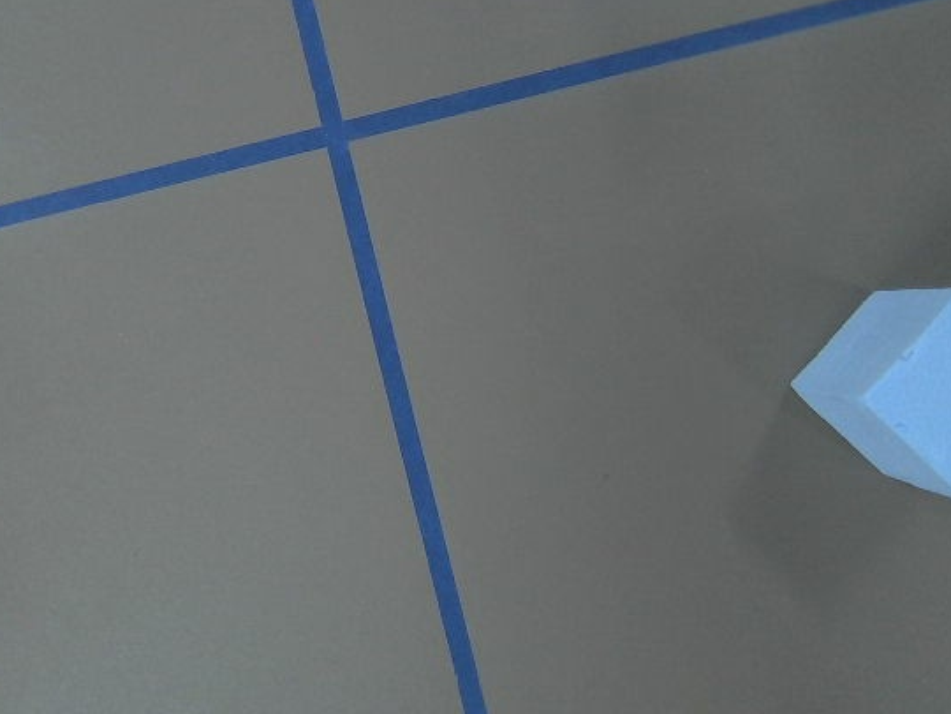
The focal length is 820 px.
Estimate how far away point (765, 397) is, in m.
0.380
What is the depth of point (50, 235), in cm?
38.6
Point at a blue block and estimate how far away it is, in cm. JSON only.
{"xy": [884, 379], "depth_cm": 31.4}
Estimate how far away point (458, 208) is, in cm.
38.4
